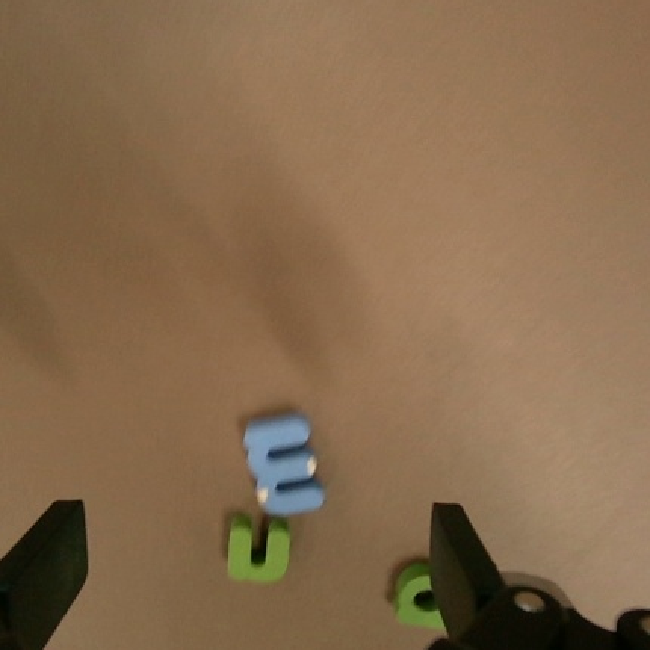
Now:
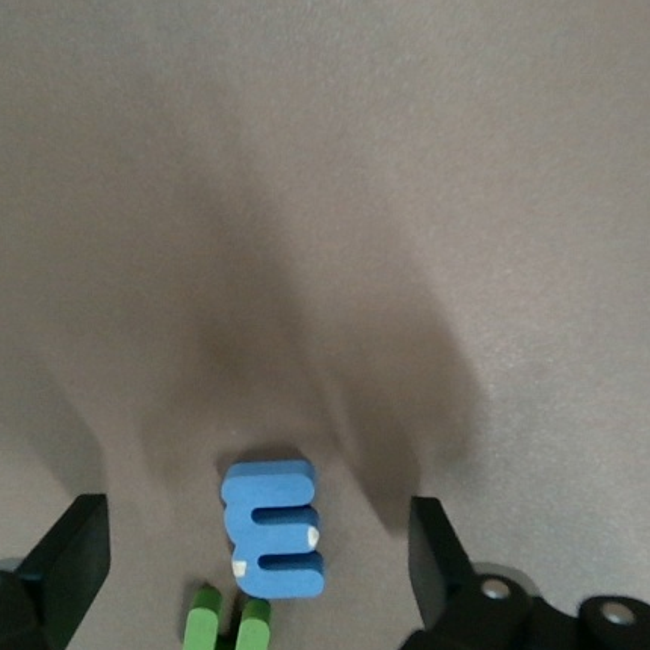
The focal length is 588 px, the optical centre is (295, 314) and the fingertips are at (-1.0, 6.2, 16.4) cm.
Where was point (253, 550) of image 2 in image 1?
[270, 482]
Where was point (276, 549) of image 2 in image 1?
[286, 478]
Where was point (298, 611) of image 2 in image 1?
[308, 523]
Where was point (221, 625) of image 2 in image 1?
[254, 540]
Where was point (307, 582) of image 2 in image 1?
[311, 500]
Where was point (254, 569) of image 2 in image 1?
[273, 495]
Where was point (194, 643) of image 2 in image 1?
[236, 556]
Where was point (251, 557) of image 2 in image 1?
[270, 486]
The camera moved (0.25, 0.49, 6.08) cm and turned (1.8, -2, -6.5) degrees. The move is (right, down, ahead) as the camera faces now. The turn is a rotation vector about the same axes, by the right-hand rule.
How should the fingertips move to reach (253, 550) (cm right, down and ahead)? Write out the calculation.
Same point in image 1: (270, 482)
Lens distortion: small
Without the rotation = (270, 482) rotated by (-1.8, 2, 6.5) degrees = (270, 499)
Shift in y = 499 - 550 = -51 px
Pixels from centre = 499 - 314 = 185 px
Depth = (focal length * move down - pixels from centre * move ahead) / shift = (588 * 0.49 - 185 * 6.08) / (-51) = (288.12 - 1124.8) / (-51) = -836.68 / (-51) = 16.4 cm
Right of the camera = (x - centre x) * depth / focal length = (253 - 295) * 16.4 / 588 = -1.2 cm
Down from the camera = (y - centre y) * depth / focal length = (550 - 314) * 16.4 / 588 = 6.6 cm
Offset = (right, down, depth) - fingertips = (-1.2, 6.6, 16.4) - (-1.0, 6.2, 16.4) = (-0.2, 0.4, 0.0) cm
Is that point where the fingertips would close? yes
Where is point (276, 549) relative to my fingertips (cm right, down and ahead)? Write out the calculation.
Same point in image 1: (286, 478)
Lens distortion: small
Without the rotation = (286, 478) rotated by (-1.8, 2, 6.5) degrees = (287, 497)
Shift in y = 497 - 549 = -52 px
Pixels from centre = 497 - 314 = 183 px
Depth = (focal length * move down - pixels from centre * move ahead) / shift = (588 * 0.49 - 183 * 6.08) / (-52) = (288.12 - 1112.64) / (-52) = -824.52 / (-52) = 15.9 cm
Right of the camera = (x - centre x) * depth / focal length = (276 - 295) * 15.9 / 588 = -0.5 cm
Down from the camera = (y - centre y) * depth / focal length = (549 - 314) * 15.9 / 588 = 6.4 cm
Offset = (right, down, depth) - fingertips = (-0.5, 6.4, 15.9) - (-1.0, 6.2, 16.4) = (0.5, 0.2, -0.5) cm
Is that point where the fingertips would close? yes
